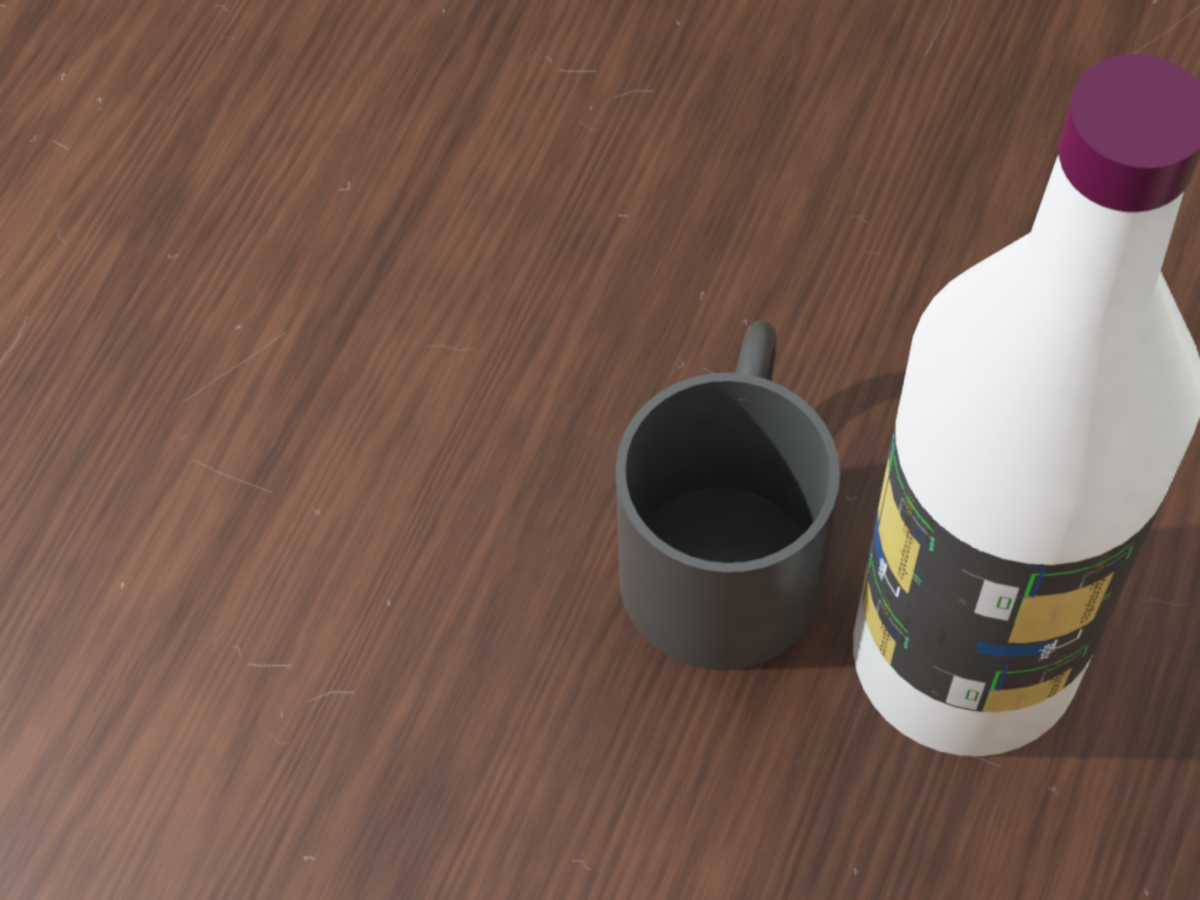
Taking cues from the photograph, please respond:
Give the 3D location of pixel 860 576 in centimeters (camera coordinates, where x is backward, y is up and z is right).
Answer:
(-76.1, -4.3, 8.8)

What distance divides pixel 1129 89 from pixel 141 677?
1.336ft

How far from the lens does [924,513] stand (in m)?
0.608

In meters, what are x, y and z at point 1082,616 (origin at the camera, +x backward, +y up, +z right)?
(-0.640, -0.047, 0.138)

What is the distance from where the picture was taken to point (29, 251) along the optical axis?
0.829 meters

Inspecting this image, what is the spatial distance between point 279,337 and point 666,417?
0.554 ft

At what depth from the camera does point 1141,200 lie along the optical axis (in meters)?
0.486

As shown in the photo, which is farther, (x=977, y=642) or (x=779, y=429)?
(x=779, y=429)

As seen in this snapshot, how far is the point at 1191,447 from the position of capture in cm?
78.1

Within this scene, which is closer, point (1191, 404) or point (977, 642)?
point (1191, 404)

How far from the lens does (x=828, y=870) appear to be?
714 mm

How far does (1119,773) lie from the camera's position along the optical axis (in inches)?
28.63

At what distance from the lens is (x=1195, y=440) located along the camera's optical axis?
30.81 inches

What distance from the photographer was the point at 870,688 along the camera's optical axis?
0.734 meters

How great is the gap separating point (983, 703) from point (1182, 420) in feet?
0.498

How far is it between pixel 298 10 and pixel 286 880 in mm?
350

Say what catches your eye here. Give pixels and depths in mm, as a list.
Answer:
- mug [725, 505]: 770 mm

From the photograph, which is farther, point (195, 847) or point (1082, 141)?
point (195, 847)
